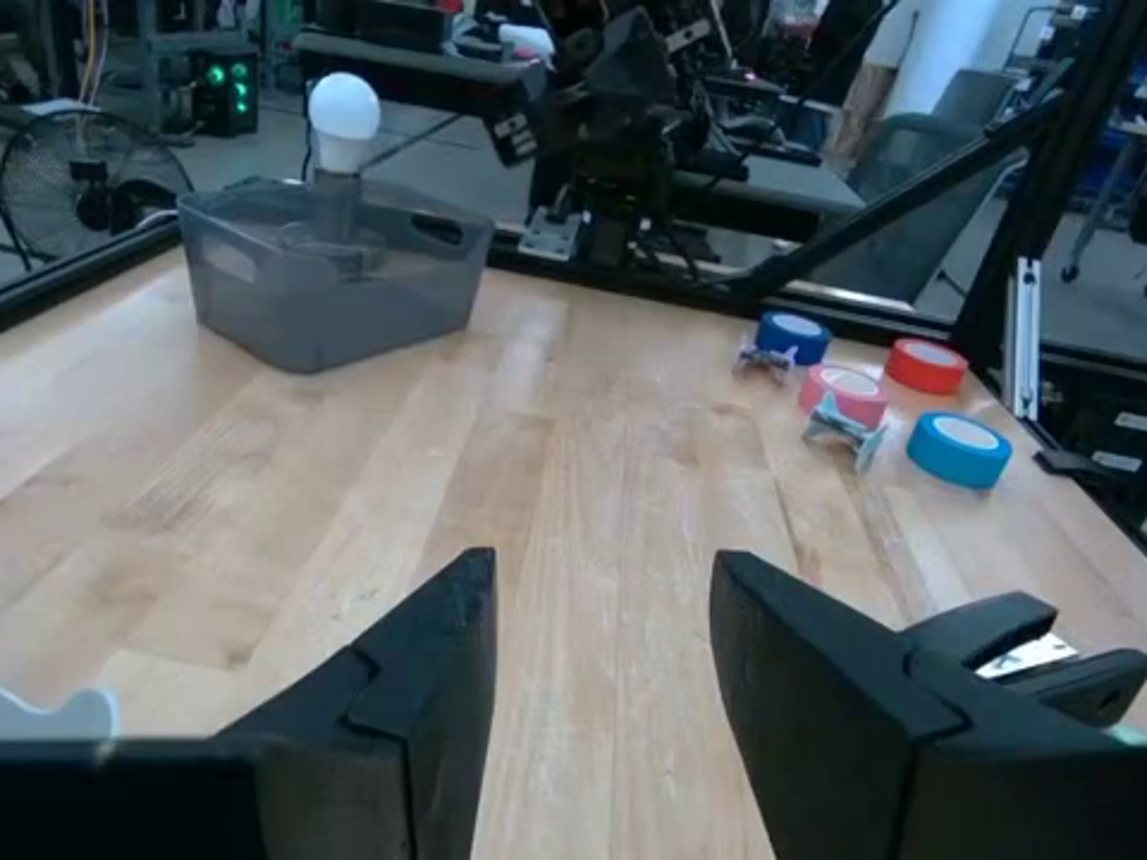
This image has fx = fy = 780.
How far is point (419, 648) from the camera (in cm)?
7.5
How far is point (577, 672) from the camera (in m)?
0.310
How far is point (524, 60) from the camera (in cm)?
103.8
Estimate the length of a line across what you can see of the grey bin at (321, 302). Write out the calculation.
Real size ≈ 20.0 cm
Edge pixels: (192, 275), (481, 275)
Size in the image = 481 - 192 = 289 px
